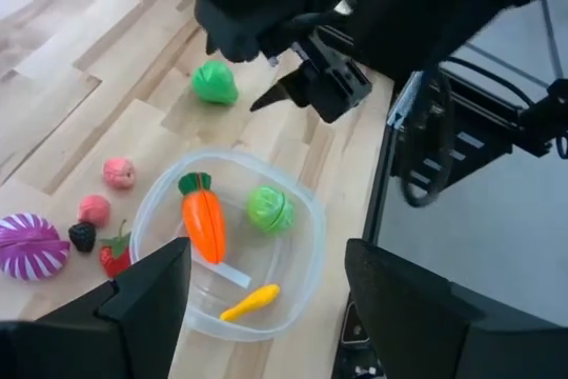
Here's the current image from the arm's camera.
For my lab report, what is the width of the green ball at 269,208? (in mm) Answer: 47 mm
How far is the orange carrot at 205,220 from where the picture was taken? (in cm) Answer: 31.8 cm
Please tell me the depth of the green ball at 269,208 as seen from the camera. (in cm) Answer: 33.7 cm
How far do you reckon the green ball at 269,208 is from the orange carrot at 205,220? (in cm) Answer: 6.5 cm
